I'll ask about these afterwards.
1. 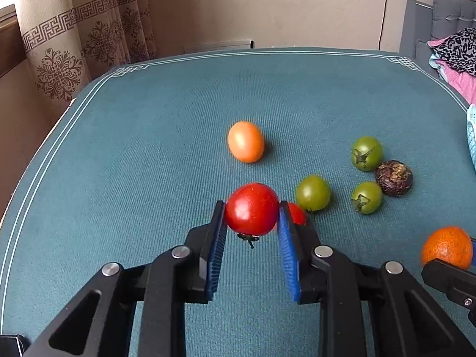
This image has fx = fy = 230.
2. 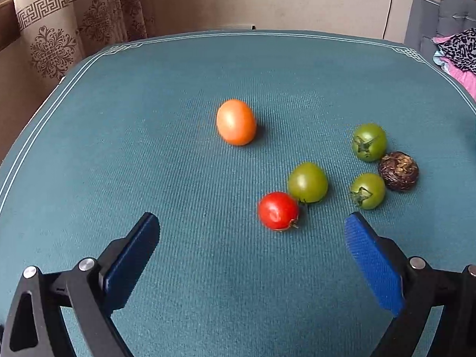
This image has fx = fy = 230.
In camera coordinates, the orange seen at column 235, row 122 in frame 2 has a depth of 0.196 m.
